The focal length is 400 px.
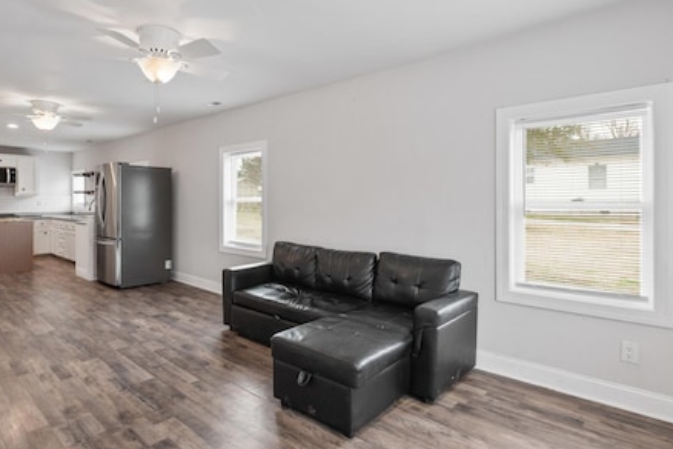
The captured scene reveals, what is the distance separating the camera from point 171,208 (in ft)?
20.5

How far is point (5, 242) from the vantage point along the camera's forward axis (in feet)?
21.6

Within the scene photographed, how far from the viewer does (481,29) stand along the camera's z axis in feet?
9.74

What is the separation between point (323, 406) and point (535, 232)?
6.70 feet

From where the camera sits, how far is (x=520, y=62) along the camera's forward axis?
307 centimetres

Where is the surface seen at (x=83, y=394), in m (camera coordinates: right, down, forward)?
(-1.73, 1.15, 2.61)

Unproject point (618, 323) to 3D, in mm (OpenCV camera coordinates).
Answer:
(1801, 632, 2802)

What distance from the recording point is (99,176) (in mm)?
5918

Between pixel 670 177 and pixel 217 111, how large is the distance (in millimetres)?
4772

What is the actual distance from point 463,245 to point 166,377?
2.54 metres

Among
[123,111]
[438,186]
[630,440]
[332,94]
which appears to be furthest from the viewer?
[123,111]

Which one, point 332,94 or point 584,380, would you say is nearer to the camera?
point 584,380

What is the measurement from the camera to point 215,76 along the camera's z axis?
10.6 ft

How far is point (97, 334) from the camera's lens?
377 cm

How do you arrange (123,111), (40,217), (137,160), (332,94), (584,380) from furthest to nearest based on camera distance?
1. (40,217)
2. (137,160)
3. (123,111)
4. (332,94)
5. (584,380)

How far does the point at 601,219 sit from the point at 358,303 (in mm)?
1870

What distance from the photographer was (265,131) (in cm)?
489

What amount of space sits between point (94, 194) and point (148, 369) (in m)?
4.22

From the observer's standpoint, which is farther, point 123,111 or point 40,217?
point 40,217

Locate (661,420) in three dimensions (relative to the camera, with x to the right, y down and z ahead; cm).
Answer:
(194, 118, 267)

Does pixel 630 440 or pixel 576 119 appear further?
pixel 576 119

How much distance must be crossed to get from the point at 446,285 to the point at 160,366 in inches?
92.4

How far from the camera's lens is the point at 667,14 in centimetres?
256
